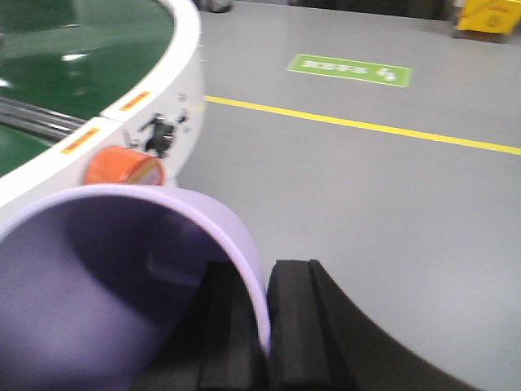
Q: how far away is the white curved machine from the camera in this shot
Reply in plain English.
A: Roughly 32.8 inches from the viewpoint.
